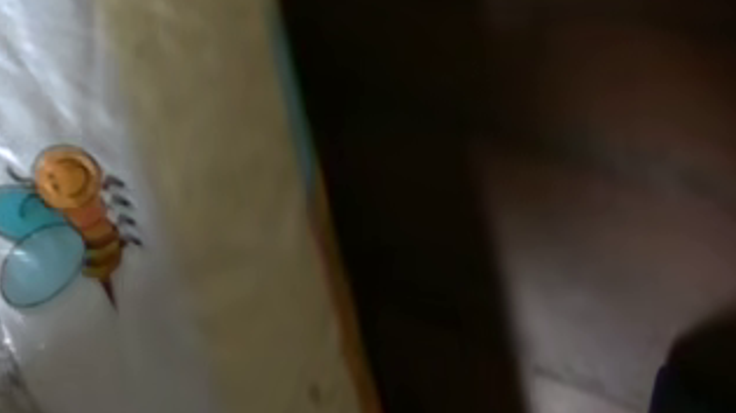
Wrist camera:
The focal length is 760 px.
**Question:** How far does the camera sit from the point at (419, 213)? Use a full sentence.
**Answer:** The point at (419, 213) has a depth from the camera of 4.3 inches.

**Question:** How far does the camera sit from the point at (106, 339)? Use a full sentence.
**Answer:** The point at (106, 339) has a depth from the camera of 3.4 inches.

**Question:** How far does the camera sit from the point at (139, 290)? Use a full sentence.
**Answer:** The point at (139, 290) has a depth from the camera of 3.4 inches.

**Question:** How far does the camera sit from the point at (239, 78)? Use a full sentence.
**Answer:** The point at (239, 78) has a depth from the camera of 3.5 inches.

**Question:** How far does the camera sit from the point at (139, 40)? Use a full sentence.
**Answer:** The point at (139, 40) has a depth from the camera of 3.2 inches.

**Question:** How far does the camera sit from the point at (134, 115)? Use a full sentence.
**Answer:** The point at (134, 115) has a depth from the camera of 3.2 inches.

